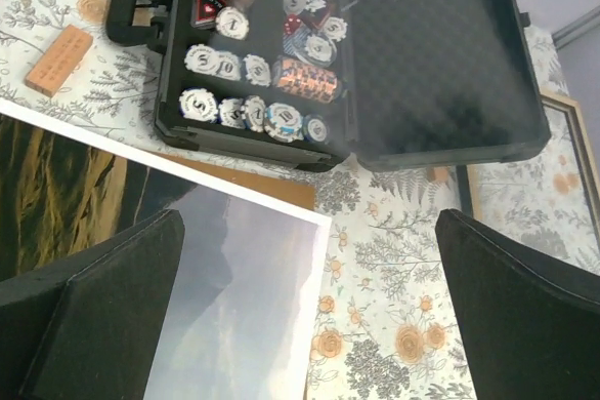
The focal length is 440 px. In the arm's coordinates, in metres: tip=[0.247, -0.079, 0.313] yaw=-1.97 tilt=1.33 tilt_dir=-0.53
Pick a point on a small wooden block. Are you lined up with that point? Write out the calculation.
Small wooden block: at (49, 74)
Going straight down, the gripper lands at: (156, 301)
Gap right in the picture ≈ -0.127 m
Gap up in the picture ≈ 0.193 m
Picture right, in the arm's axes = (cos(yaw), sin(yaw)) = (cos(-1.97), sin(-1.97)) = (-0.389, -0.921)
Picture up, in the arm's axes = (-sin(yaw), cos(yaw)) = (0.921, -0.389)
Move = gap right · picture right + gap up · picture up = -0.127 · (-0.389, -0.921) + 0.193 · (0.921, -0.389) = (0.227, 0.042) m
Goal = tip + move = (0.247, -0.079) + (0.227, 0.042) = (0.474, -0.037) m
Distance to move = √(0.227² + 0.042²) = 0.231 m
Lined up (within 0.02 m)? 0.231 ≥ 0.02, so no
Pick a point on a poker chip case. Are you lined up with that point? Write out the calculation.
Poker chip case: at (438, 105)
Going straight down, the gripper lands at: (156, 301)
Gap right in the picture ≈ 0.265 m
Gap up in the picture ≈ 0.223 m
Picture right, in the arm's axes = (cos(yaw), sin(yaw)) = (cos(-1.97), sin(-1.97)) = (-0.389, -0.921)
Picture up, in the arm's axes = (-sin(yaw), cos(yaw)) = (0.921, -0.389)
Move = gap right · picture right + gap up · picture up = 0.265 · (-0.389, -0.921) + 0.223 · (0.921, -0.389) = (0.102, -0.331) m
Goal = tip + move = (0.247, -0.079) + (0.102, -0.331) = (0.349, -0.410) m
Distance to move = √(0.102² + (-0.331)²) = 0.346 m
Lined up (within 0.02 m)? 0.346 ≥ 0.02, so no
